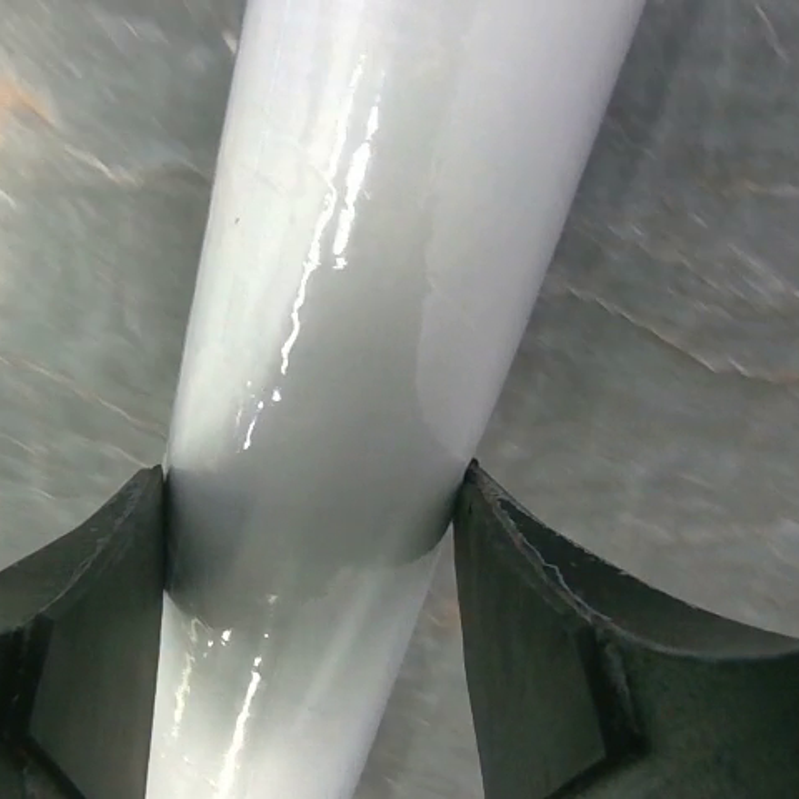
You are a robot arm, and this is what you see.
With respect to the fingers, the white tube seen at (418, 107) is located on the right.
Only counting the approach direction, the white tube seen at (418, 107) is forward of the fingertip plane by 1.4 cm.
